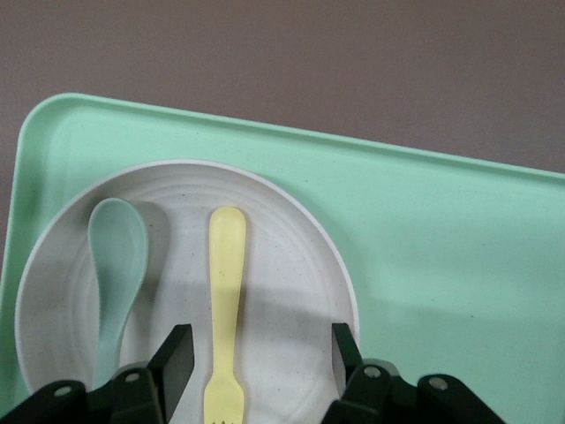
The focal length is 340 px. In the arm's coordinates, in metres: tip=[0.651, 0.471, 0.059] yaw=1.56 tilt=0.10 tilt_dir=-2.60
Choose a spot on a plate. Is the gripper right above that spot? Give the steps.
Plate: pixel (291, 256)
Where the gripper would land: (271, 306)
Offset right in the picture ≈ 0.013 m
Offset up in the picture ≈ 0.031 m
Picture right, in the arm's axes = (cos(yaw), sin(yaw)) = (cos(1.56), sin(1.56)) = (0.011, 1.000)
Picture up, in the arm's axes = (-sin(yaw), cos(yaw)) = (-1.000, 0.011)
Move = offset right * picture right + offset up * picture up = 0.013 * (0.011, 1.000) + 0.031 * (-1.000, 0.011) = (-0.031, 0.013) m
Target = tip + move = (0.651, 0.471) + (-0.031, 0.013) = (0.620, 0.484) m
Length of the move = sqrt((-0.031)^2 + 0.013^2) = 0.034 m
Lined up (within 0.02 m)? 0.034 >= 0.02, so no
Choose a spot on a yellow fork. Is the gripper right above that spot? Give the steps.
Yellow fork: pixel (226, 291)
Where the gripper would land: (271, 306)
Offset right in the picture ≈ -0.026 m
Offset up in the picture ≈ 0.012 m
Picture right, in the arm's axes = (cos(yaw), sin(yaw)) = (cos(1.56), sin(1.56)) = (0.011, 1.000)
Picture up, in the arm's axes = (-sin(yaw), cos(yaw)) = (-1.000, 0.011)
Move = offset right * picture right + offset up * picture up = -0.026 * (0.011, 1.000) + 0.012 * (-1.000, 0.011) = (-0.012, -0.026) m
Target = tip + move = (0.651, 0.471) + (-0.012, -0.026) = (0.639, 0.445) m
Length of the move = sqrt((-0.012)^2 + (-0.026)^2) = 0.029 m
Lined up (within 0.02 m)? 0.029 >= 0.02, so no
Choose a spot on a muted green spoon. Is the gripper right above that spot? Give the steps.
Muted green spoon: pixel (115, 256)
Where the gripper would land: (271, 306)
Offset right in the picture ≈ -0.091 m
Offset up in the picture ≈ 0.034 m
Picture right, in the arm's axes = (cos(yaw), sin(yaw)) = (cos(1.56), sin(1.56)) = (0.011, 1.000)
Picture up, in the arm's axes = (-sin(yaw), cos(yaw)) = (-1.000, 0.011)
Move = offset right * picture right + offset up * picture up = -0.091 * (0.011, 1.000) + 0.034 * (-1.000, 0.011) = (-0.035, -0.091) m
Target = tip + move = (0.651, 0.471) + (-0.035, -0.091) = (0.616, 0.380) m
Length of the move = sqrt((-0.035)^2 + (-0.091)^2) = 0.097 m
Lined up (within 0.02 m)? 0.097 >= 0.02, so no
